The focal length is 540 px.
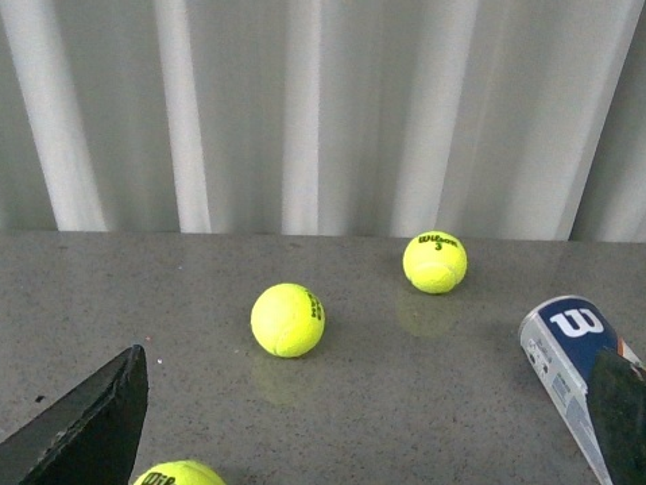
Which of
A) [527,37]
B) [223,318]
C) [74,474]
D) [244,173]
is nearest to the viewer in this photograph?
[74,474]

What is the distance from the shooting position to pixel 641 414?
0.278ft

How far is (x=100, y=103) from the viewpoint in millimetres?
617

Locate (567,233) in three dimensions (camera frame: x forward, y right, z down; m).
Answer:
(0.722, 0.325, -0.012)

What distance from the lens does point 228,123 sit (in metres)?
0.634

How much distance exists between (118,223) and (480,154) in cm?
47.2

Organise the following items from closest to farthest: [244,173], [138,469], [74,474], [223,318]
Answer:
[74,474], [138,469], [223,318], [244,173]

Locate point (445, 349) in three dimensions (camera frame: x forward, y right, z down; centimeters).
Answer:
(52.5, 11.9, 10.4)

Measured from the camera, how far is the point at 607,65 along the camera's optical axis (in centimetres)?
59.7

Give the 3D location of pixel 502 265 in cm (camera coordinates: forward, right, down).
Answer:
(67.7, 22.4, 2.9)

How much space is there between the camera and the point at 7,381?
0.448 m

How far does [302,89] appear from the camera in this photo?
608mm

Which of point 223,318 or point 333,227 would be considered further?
point 333,227

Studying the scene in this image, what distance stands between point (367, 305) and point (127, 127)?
1.177 feet

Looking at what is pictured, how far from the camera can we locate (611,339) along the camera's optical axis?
0.412m

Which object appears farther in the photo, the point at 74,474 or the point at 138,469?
the point at 138,469

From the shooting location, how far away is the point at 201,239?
0.681m

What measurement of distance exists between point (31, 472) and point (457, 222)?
0.694 m

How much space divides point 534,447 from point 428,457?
89 mm

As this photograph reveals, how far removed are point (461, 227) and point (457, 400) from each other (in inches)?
12.48

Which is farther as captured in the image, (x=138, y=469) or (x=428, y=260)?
(x=428, y=260)

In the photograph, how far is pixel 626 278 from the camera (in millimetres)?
665

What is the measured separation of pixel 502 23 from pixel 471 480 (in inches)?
18.48
